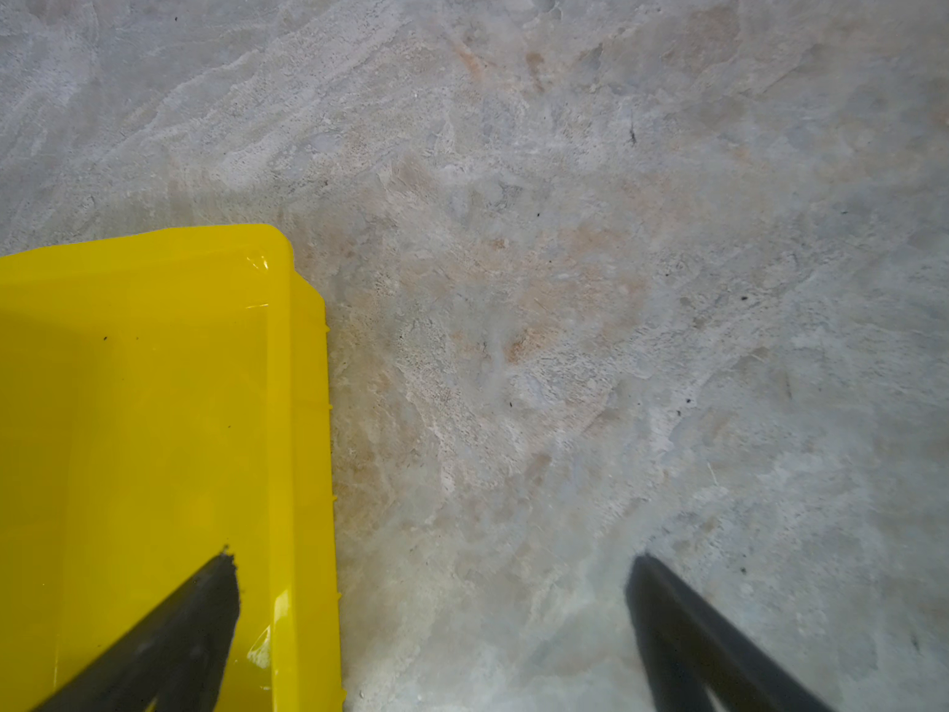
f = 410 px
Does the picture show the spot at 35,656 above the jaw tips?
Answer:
no
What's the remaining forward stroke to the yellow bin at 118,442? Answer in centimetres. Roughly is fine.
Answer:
14
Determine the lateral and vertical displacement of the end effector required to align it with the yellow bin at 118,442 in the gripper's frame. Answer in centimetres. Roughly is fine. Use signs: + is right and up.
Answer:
[-19, -7]
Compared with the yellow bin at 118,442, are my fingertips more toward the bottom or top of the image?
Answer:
bottom
